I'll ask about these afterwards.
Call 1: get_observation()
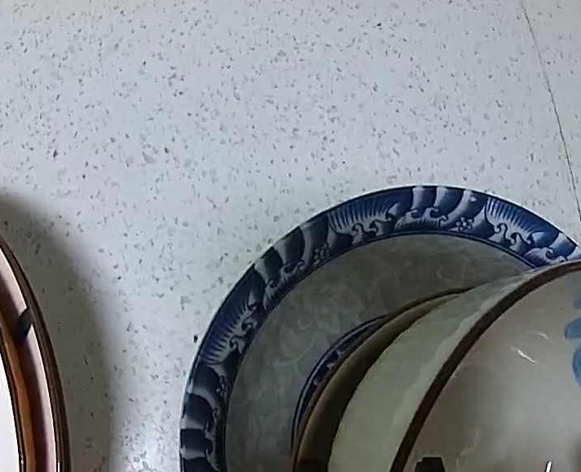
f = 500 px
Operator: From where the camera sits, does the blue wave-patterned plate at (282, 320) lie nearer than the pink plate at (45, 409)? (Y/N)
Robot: N
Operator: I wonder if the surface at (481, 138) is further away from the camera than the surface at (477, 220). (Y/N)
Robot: Y
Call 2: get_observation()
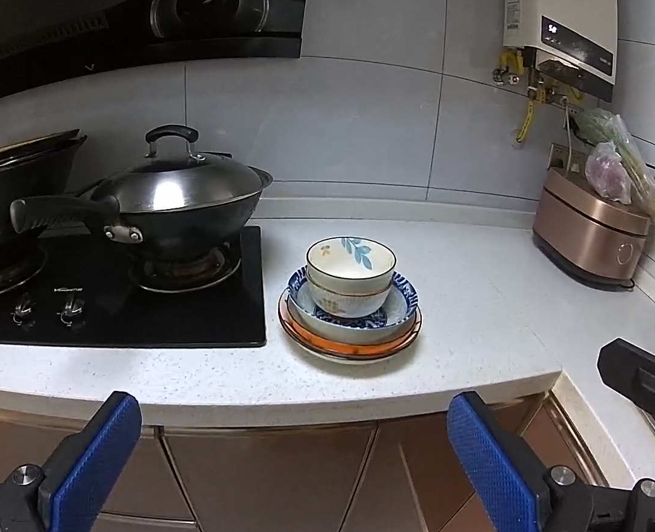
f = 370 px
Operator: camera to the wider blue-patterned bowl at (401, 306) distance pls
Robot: 57cm
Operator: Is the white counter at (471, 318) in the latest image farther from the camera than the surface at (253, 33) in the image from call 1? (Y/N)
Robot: Y
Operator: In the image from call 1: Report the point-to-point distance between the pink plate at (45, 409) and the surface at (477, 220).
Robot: 15cm
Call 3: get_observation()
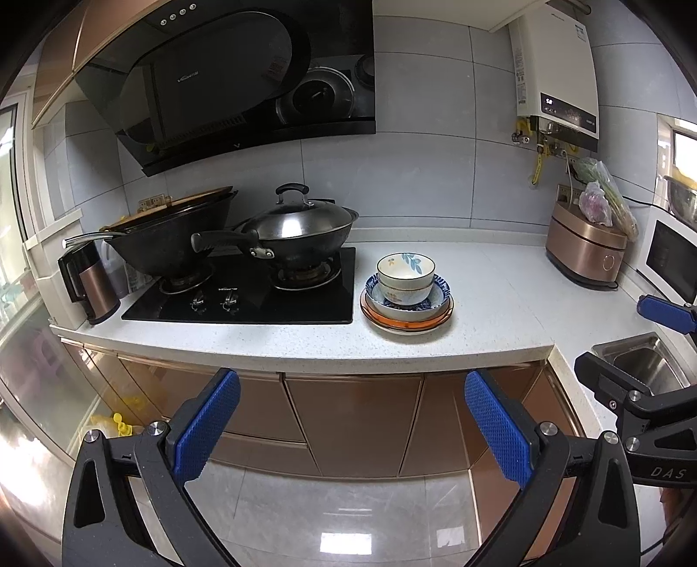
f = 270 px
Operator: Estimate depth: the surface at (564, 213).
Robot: 71cm
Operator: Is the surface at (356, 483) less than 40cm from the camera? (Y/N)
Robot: N
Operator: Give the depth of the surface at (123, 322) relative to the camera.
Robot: 67cm
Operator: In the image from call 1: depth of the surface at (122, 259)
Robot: 18cm
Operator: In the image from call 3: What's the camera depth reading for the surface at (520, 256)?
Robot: 91cm
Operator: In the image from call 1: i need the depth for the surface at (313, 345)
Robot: 17cm
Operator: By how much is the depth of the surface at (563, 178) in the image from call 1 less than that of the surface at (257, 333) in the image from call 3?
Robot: 40cm
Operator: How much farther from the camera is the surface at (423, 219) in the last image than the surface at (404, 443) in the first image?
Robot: 93cm
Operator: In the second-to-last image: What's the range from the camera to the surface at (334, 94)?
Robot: 88cm
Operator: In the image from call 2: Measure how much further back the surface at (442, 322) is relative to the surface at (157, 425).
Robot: 19cm
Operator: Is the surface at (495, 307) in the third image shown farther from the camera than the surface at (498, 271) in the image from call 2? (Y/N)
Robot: N
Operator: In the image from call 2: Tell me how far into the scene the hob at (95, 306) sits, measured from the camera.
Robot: 58cm
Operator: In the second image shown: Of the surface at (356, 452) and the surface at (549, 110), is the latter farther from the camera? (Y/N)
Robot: Y
